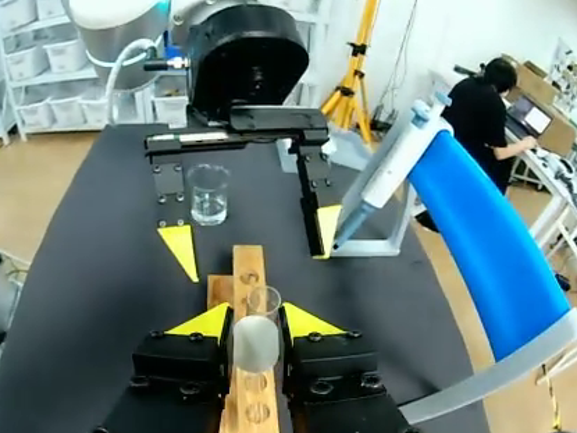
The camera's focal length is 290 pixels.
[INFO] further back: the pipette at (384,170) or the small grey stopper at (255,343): pipette
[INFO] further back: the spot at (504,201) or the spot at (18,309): spot at (18,309)
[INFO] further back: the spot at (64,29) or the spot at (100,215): spot at (64,29)
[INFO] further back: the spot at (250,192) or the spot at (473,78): spot at (473,78)
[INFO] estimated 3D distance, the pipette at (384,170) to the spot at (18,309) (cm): 52.7
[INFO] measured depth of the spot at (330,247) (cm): 20.4
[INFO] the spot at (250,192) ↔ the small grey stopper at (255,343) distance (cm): 46.5
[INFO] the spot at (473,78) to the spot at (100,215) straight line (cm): 178.5
